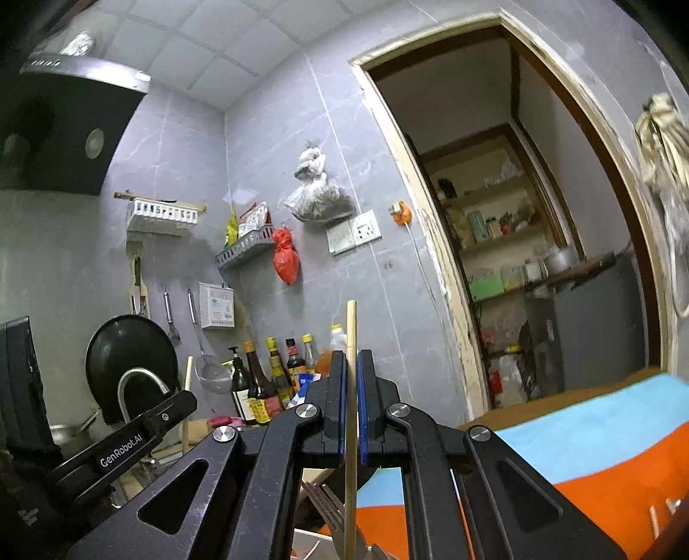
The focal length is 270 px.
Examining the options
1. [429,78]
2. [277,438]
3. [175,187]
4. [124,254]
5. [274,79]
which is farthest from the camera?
[429,78]

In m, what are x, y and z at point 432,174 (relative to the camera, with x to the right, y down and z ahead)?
(0.709, -0.961, 1.964)

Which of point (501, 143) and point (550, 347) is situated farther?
point (501, 143)

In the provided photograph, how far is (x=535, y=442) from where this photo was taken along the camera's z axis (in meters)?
0.249

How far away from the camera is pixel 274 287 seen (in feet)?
3.126

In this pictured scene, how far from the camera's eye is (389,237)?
29.12 inches

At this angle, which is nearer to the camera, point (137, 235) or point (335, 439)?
point (335, 439)

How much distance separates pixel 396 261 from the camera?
73.3 centimetres

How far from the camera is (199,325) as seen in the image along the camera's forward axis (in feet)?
2.677

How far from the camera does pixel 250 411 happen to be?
0.729 meters

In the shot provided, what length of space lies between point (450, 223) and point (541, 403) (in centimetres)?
170.8

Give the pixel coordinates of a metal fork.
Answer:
[329,508]

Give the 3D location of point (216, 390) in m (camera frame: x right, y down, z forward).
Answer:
(-0.435, 0.334, 0.768)

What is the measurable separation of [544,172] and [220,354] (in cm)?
217.8

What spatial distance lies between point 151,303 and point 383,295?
73.0 centimetres

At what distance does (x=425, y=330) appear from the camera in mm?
697

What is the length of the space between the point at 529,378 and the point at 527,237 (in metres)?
1.026

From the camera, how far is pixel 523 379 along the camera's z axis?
1291 mm
